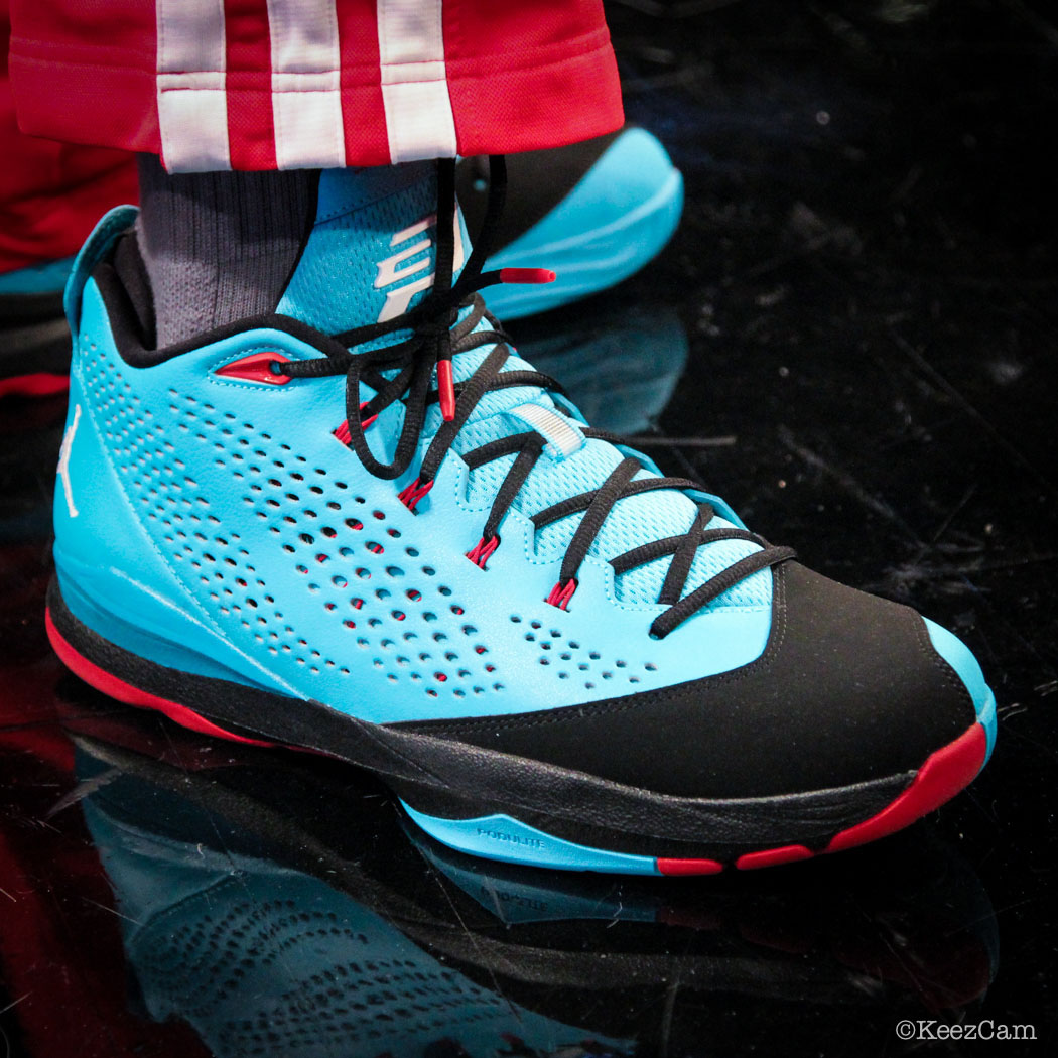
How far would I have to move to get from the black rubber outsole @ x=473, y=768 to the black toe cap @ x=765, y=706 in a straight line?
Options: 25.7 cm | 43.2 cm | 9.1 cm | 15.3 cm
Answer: 9.1 cm
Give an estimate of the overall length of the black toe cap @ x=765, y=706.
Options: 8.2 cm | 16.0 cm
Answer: 16.0 cm
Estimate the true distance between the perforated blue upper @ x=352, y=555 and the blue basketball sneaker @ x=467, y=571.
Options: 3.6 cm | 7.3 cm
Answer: 3.6 cm
